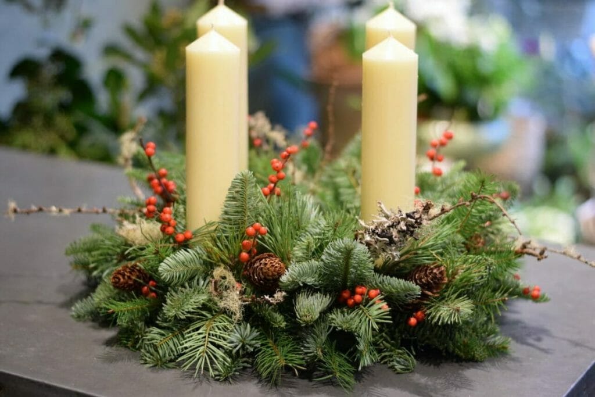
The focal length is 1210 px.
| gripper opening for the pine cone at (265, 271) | 0.04 metres |
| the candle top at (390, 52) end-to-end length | 0.06 metres |
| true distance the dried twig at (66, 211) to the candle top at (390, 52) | 0.42 metres |
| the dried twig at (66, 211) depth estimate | 1.42 metres |
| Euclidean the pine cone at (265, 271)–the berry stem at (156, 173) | 0.22 metres |
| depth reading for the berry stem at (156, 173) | 1.45 metres |
